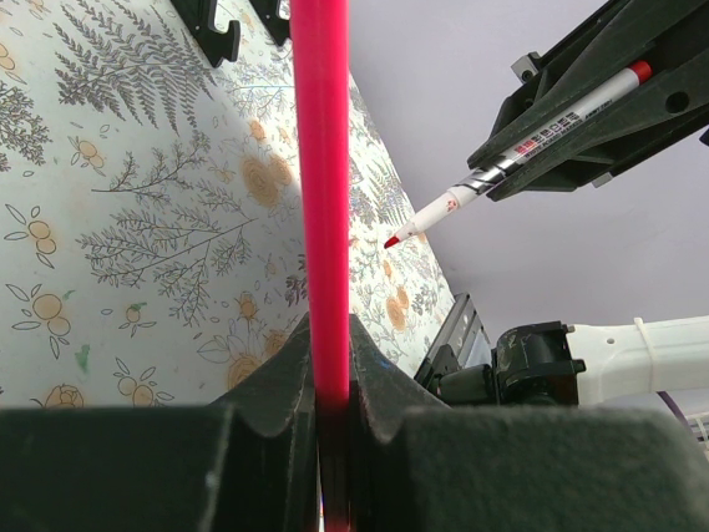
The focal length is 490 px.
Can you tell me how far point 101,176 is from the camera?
259mm

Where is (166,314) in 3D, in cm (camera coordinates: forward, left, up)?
(26.3, 10.3, -2.6)

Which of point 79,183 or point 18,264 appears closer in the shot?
point 18,264

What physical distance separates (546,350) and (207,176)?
34.2 centimetres

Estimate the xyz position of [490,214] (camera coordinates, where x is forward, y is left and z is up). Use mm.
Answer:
(755, -208, 78)

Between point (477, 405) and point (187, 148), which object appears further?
point (477, 405)

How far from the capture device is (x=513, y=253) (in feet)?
2.494

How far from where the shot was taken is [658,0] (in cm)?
19.5

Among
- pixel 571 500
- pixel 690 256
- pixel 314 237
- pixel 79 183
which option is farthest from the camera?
pixel 690 256

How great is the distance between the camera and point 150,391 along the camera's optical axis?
0.777 feet

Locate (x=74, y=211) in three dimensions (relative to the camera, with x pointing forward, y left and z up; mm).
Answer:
(237, 139, 27)

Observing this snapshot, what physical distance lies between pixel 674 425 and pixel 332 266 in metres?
0.046

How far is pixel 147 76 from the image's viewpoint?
12.64 inches

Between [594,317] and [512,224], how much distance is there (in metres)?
0.187

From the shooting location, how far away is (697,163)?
649 mm

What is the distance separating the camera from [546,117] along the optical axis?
0.202m

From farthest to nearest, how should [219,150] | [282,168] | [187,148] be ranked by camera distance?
[282,168], [219,150], [187,148]

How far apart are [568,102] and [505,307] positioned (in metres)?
0.621

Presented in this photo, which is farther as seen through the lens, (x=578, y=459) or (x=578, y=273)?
(x=578, y=273)

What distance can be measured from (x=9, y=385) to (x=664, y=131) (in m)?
0.298

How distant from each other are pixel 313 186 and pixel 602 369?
1.482 feet

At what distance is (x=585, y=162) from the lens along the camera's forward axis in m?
0.246

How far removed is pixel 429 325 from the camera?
614 millimetres
